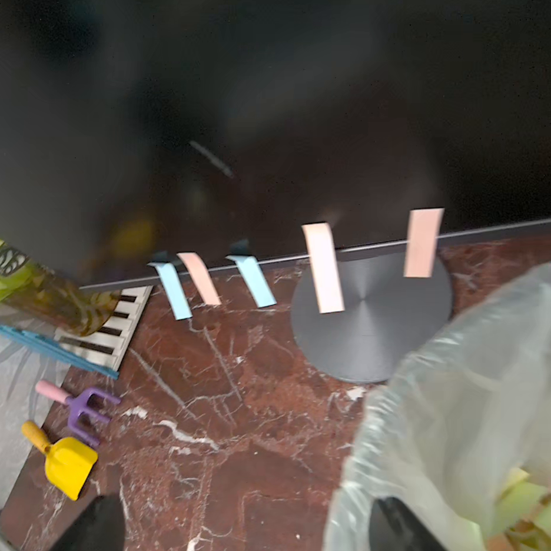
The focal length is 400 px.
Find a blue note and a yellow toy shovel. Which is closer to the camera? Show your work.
Blue note: pixel (246, 261), depth ≈ 38.0 cm
Yellow toy shovel: pixel (69, 457), depth ≈ 62.3 cm
Compare the depths: 38.0 < 62.3
Closer to the camera: blue note
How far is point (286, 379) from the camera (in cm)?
52.0
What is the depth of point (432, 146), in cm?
23.3
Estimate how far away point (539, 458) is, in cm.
25.7
